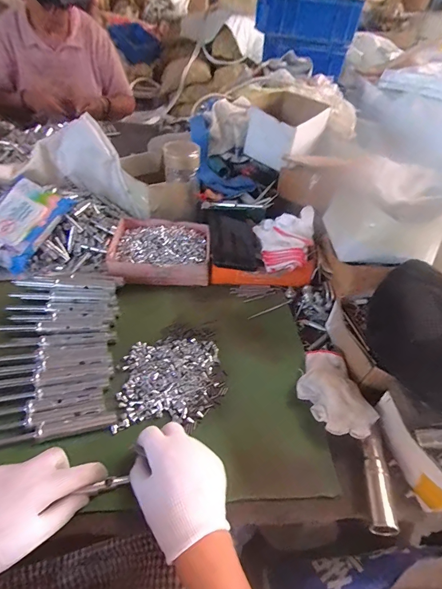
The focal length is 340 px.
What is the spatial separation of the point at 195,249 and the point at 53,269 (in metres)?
0.266

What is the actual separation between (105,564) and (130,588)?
0.178 feet

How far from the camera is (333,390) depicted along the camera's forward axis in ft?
1.372

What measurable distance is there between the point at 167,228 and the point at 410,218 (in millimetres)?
411

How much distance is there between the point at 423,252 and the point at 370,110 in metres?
1.108

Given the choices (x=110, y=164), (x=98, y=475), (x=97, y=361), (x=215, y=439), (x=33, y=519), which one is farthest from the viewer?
(x=110, y=164)

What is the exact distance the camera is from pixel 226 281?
610 mm

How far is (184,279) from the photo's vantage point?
1.976ft

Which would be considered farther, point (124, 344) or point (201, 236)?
point (201, 236)

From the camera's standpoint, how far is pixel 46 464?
0.332 metres

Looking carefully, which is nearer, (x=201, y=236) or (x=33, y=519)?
(x=33, y=519)

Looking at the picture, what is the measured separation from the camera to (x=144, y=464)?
35.7cm

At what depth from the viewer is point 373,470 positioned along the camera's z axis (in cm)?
37.4

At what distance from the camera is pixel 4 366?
44.8 centimetres

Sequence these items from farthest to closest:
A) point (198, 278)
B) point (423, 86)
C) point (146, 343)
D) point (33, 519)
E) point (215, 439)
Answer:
point (423, 86)
point (198, 278)
point (146, 343)
point (215, 439)
point (33, 519)

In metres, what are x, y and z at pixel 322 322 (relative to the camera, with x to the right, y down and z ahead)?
(0.170, 0.048, 0.561)

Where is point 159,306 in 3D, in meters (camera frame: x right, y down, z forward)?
(-0.102, 0.020, 0.568)

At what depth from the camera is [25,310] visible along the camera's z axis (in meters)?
0.522

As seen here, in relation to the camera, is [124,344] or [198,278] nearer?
[124,344]

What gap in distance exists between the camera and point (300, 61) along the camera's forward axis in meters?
1.031

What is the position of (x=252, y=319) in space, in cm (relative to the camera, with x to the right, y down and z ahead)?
(5.2, 4.2, 56.0)

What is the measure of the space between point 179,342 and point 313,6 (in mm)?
1291

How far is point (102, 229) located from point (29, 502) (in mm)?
507
